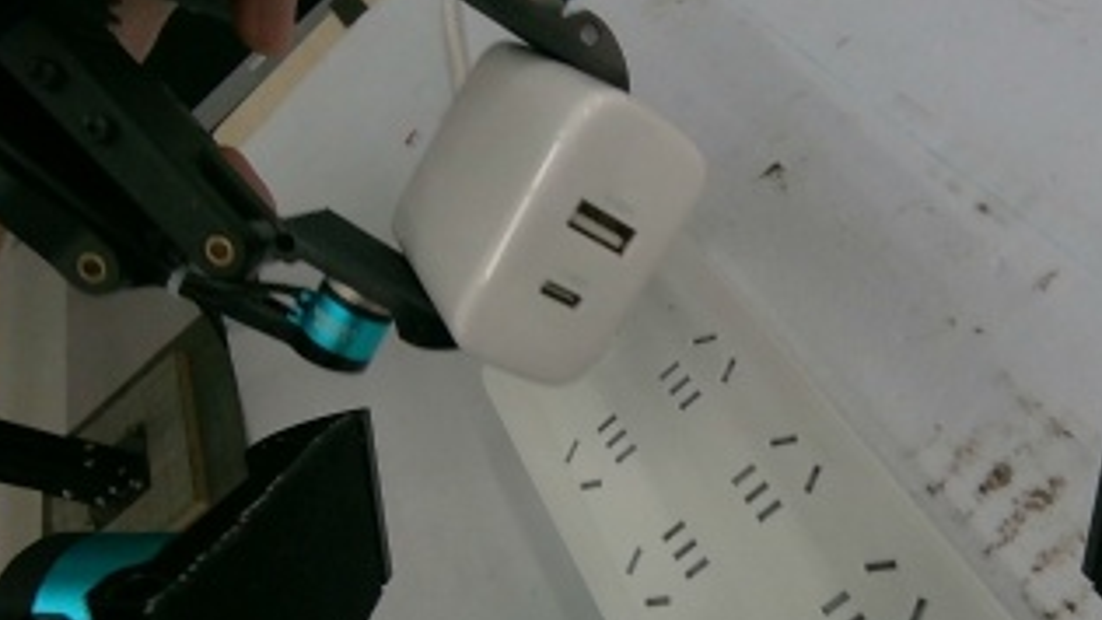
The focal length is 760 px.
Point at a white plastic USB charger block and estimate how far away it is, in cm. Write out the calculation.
Pixel: (554, 190)
Opposite edges: (462, 343), (610, 89)
Size in the image = √((610 - 462)² + (343 - 89)²) = 294 px
Real size ≈ 4.5 cm
Distance = focal length × real size / size in the image = 760 × 4.5 / 294 = 11.6 cm
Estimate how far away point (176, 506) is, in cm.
157.8
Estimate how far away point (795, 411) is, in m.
0.209
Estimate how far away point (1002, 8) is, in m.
0.258
